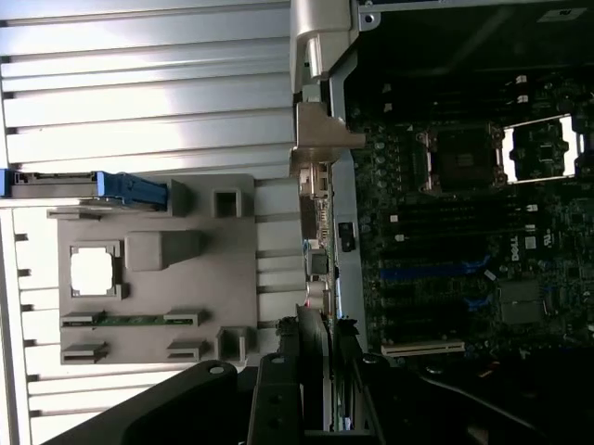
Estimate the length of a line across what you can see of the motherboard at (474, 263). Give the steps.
True size ≈ 28.5 cm
Edges: (468, 93), (478, 356)
Apparent size = √((478 - 468)² + (356 - 93)²) = 263 px
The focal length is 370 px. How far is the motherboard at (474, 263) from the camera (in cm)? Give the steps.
Depth = focal length · true size / apparent size = 370 · 28.5 / 263 = 40.1 cm
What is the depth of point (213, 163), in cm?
40.9
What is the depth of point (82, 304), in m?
0.398
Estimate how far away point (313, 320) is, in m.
0.150
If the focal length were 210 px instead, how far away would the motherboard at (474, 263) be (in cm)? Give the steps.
Depth = focal length · true size / apparent size = 210 · 28.5 / 263 = 22.8 cm
